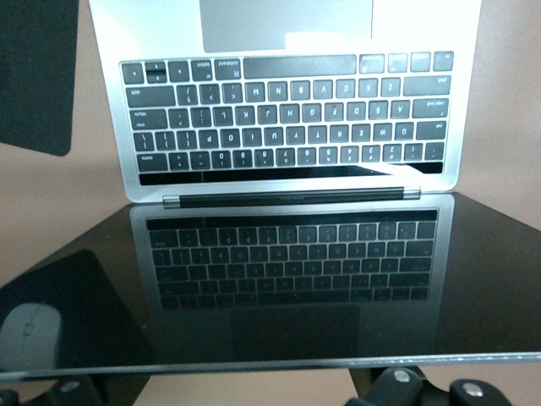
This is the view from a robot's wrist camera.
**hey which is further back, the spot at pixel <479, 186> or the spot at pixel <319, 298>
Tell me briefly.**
The spot at pixel <479, 186> is further away.

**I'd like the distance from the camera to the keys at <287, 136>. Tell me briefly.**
About 0.283 m from the camera.

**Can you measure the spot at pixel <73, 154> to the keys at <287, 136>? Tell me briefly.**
roughly 0.192 m

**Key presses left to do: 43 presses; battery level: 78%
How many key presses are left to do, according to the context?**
43 presses

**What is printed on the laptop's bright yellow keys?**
The laptop's keys aren't yellow; they are dark, with light markings.

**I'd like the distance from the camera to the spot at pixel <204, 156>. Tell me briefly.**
Estimated at 0.288 m.

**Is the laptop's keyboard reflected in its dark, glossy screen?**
Yes, a reflection of the keyboard shows in the screen.

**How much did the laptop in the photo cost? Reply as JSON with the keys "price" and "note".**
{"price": null, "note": "The photo can't show what the laptop cost."}

